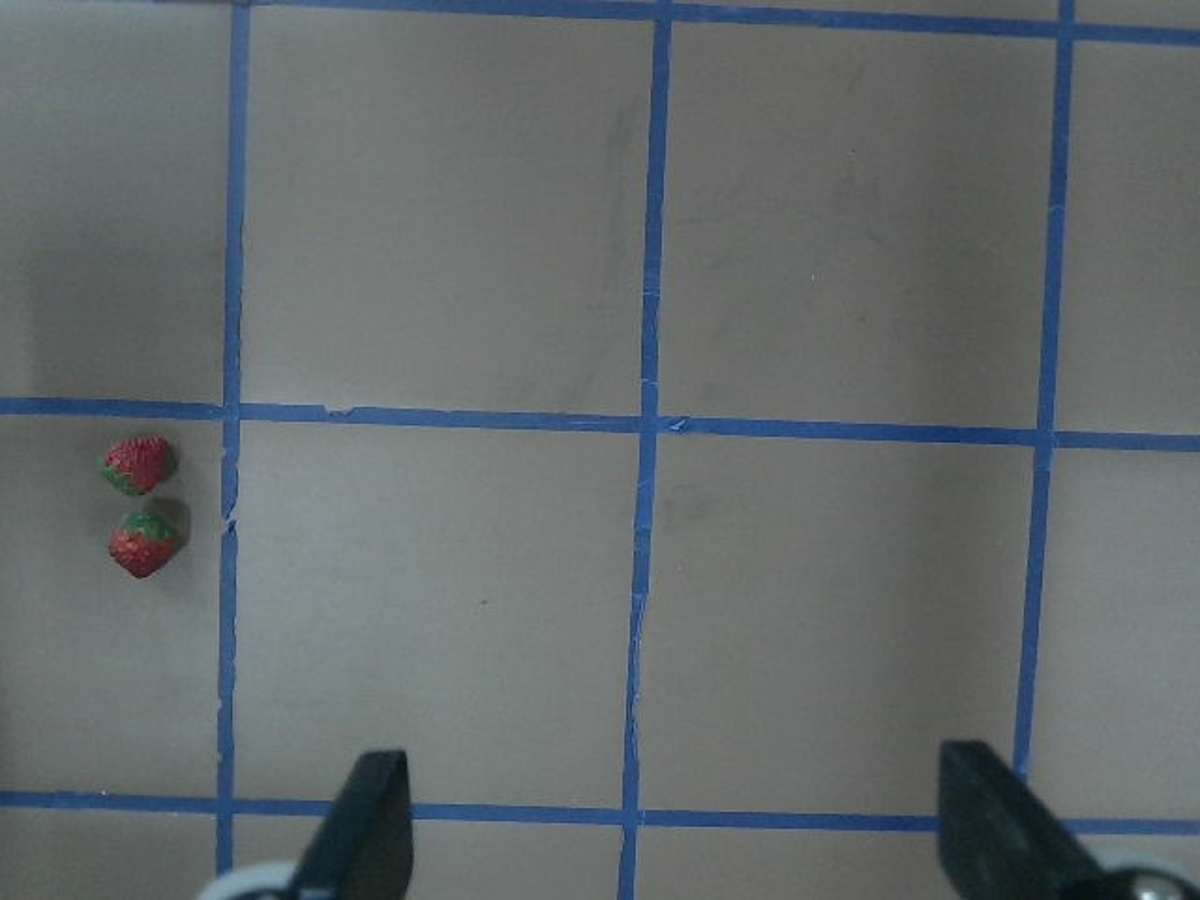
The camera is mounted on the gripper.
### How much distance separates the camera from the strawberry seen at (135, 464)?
Around 0.480 m.

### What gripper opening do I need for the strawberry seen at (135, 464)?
Around 0.037 m.

